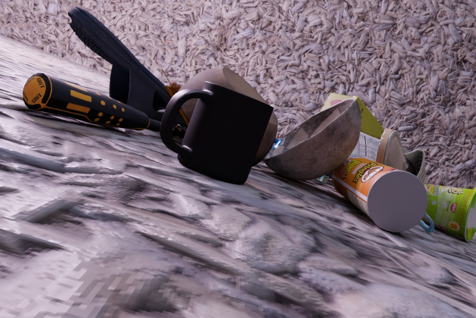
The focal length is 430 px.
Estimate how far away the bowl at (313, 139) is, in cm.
68.8
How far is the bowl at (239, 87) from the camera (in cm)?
64.2
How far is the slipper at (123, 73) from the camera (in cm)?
66.7
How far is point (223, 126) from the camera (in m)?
0.41
